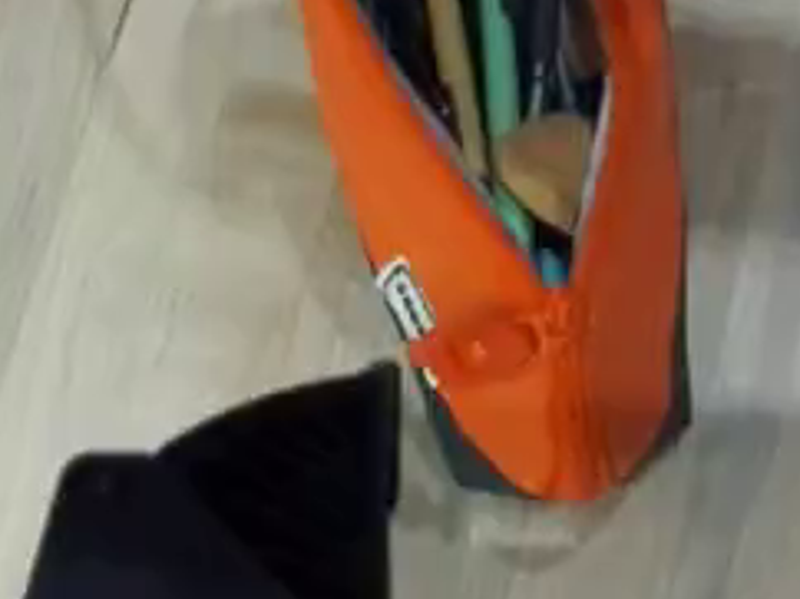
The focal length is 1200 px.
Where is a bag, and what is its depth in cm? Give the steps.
Location: (530, 306)
Opposite edges: (322, 115), (676, 115)
Span in the image = 676 - 322 = 354 px
Actual span: about 9.6 cm
Distance = focal length * actual span / span in the image = 1200 * 9.6 / 354 = 32.5 cm
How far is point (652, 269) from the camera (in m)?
0.330
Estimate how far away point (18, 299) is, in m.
0.414
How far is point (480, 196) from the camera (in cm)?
30.1
